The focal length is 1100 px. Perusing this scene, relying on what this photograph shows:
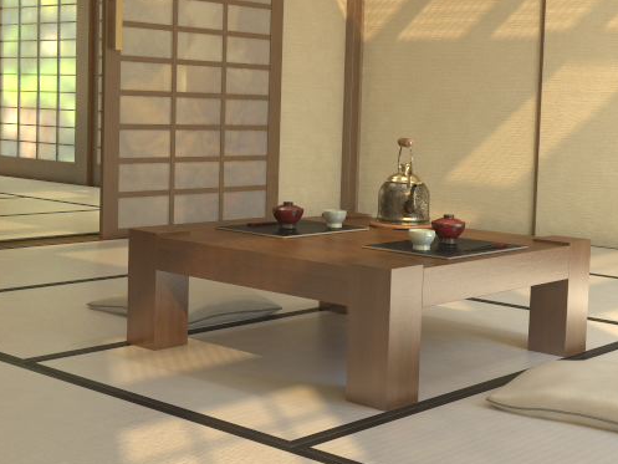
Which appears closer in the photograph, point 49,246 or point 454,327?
point 454,327

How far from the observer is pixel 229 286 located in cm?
394

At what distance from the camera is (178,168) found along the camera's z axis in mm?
6154

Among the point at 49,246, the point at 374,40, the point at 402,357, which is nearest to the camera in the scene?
the point at 402,357

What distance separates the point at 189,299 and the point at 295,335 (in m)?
0.41

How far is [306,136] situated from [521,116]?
1.39 metres

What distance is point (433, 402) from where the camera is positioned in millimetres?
2790

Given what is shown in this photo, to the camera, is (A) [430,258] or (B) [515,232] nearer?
(A) [430,258]

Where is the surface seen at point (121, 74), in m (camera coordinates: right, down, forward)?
(-0.99, -0.83, 5.79)

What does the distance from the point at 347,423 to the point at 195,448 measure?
393 mm

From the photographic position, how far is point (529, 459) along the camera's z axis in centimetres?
236

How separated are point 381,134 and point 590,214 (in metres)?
1.60

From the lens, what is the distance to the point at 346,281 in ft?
9.03

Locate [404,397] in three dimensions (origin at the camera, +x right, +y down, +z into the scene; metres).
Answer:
(0.24, 0.41, 2.74)

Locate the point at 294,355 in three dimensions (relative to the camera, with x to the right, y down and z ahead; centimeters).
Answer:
(-4, 36, 327)

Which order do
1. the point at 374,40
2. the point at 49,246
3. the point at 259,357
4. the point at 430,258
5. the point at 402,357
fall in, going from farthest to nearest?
1. the point at 374,40
2. the point at 49,246
3. the point at 259,357
4. the point at 430,258
5. the point at 402,357

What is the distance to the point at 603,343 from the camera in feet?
11.6

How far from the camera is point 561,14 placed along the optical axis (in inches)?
246

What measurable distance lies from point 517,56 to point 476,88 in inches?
13.4

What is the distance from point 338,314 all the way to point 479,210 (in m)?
3.01

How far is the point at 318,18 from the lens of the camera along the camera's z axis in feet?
23.1

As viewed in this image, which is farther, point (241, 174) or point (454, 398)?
point (241, 174)

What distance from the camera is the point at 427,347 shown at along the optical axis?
3415 mm
